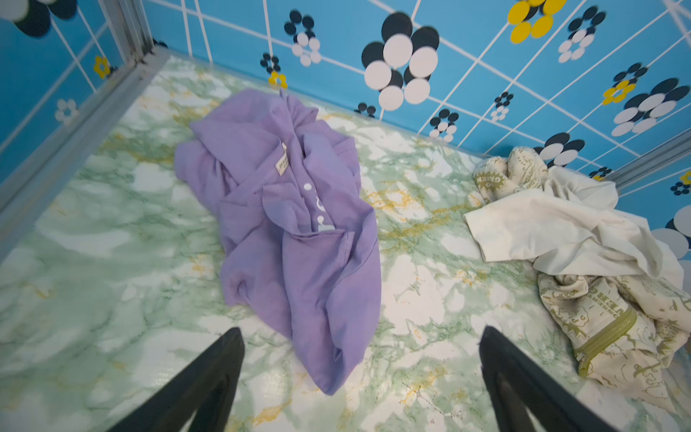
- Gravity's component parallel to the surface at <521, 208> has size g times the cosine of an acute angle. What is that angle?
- 22 degrees
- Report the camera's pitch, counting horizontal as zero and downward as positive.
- 55 degrees
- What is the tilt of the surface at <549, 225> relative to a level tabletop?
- 49 degrees
